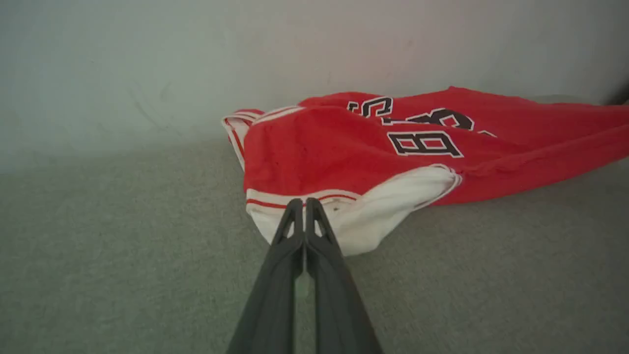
The surface at (49, 202) to the surface at (186, 263), how far, in mm? Digits only.

151

The surface at (190, 60) to the surface at (326, 132), how far, in mm? Digits only.

201

The surface at (508, 244) to the surface at (408, 19), how far, in mm? Digits only.

289

